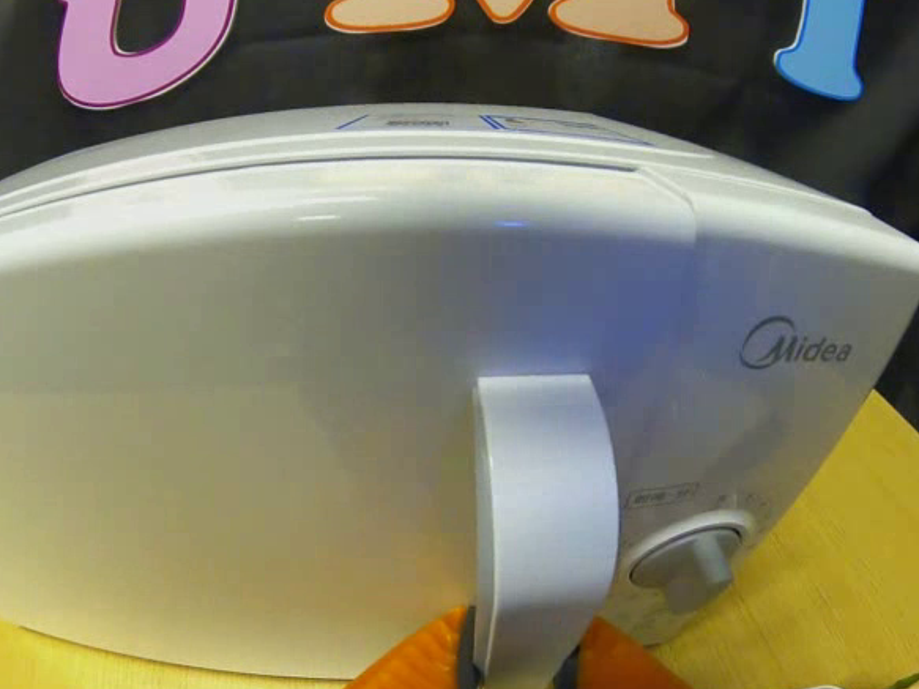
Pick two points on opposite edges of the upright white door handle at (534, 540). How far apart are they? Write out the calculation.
True span ≈ 2.1 cm
Edge pixels: (478, 540), (619, 541)
Span in the image = sqrt((619 - 478)^2 + (541 - 540)^2) = 141 px
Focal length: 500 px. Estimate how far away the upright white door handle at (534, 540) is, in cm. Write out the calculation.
Distance = focal length * true span / span in the image = 500 * 2.1 / 141 = 7.4 cm
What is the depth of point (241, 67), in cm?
34.3
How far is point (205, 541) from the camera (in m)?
0.108
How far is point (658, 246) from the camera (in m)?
0.072
